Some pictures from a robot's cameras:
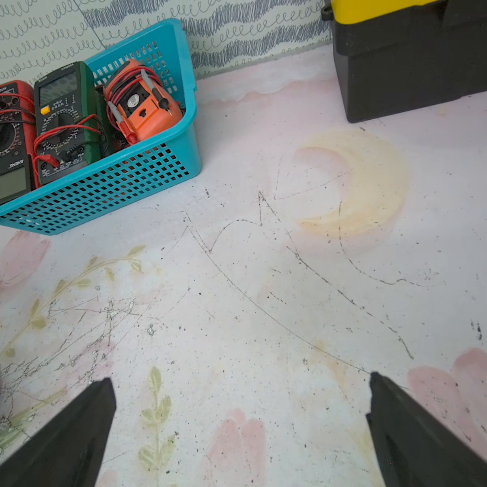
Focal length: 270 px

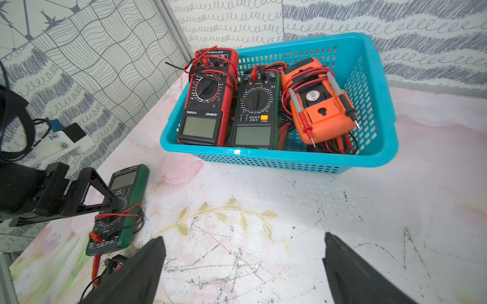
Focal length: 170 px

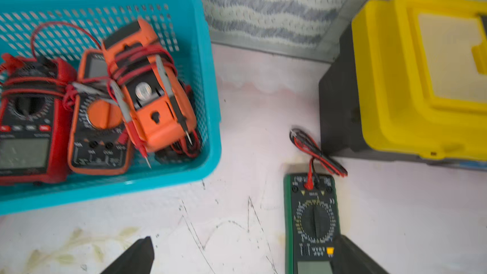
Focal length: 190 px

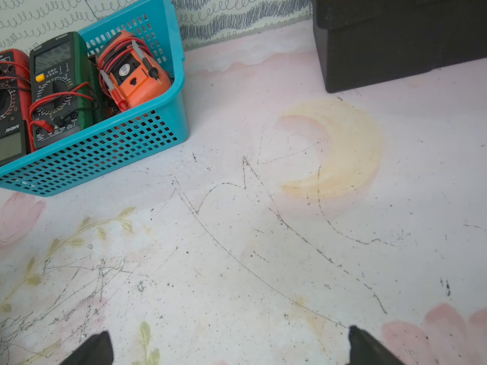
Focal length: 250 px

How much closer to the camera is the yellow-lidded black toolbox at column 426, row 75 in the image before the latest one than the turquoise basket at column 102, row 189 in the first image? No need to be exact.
20 cm
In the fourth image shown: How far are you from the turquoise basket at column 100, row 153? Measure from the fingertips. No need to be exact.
35 cm
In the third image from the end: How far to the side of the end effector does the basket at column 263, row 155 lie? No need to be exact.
3 cm to the right
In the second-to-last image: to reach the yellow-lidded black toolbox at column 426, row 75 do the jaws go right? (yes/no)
yes
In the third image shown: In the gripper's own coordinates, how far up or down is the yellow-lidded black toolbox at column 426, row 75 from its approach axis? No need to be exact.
6 cm up
